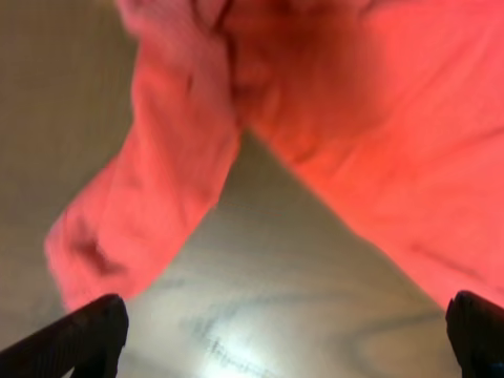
So is the red cloth seen at <434, 105> left of the fingers, or right of them?
A: left B: right

B

If the gripper moves 50cm in the direction it points, is it still short of the red cloth seen at <434, 105>, or not?
A: Yes B: No

B

